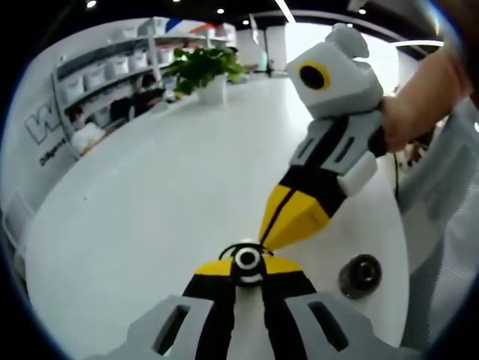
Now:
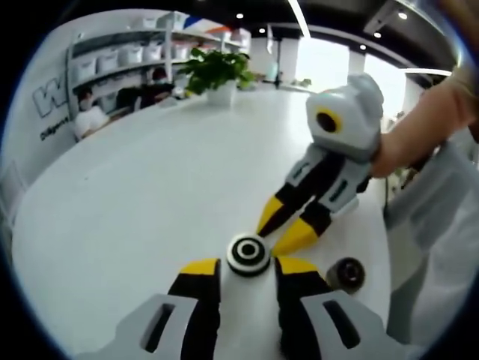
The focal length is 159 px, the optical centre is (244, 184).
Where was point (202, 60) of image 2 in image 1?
[186, 59]
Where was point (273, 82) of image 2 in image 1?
[265, 72]
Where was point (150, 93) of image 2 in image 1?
[142, 101]
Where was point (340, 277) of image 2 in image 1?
[353, 279]
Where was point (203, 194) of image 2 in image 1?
[200, 200]
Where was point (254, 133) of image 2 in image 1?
[249, 125]
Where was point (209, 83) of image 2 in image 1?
[197, 81]
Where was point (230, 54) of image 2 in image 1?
[215, 49]
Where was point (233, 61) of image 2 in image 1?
[218, 56]
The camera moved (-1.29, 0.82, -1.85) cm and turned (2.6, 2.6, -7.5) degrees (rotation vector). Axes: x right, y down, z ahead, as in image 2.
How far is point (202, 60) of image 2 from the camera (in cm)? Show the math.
Match in image 1: (186, 59)
Lens distortion: too large to triangulate
Depth ≈ 53.7 cm
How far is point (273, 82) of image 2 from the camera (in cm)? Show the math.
Match in image 1: (265, 72)
Lens distortion: too large to triangulate
Depth ≈ 171.0 cm
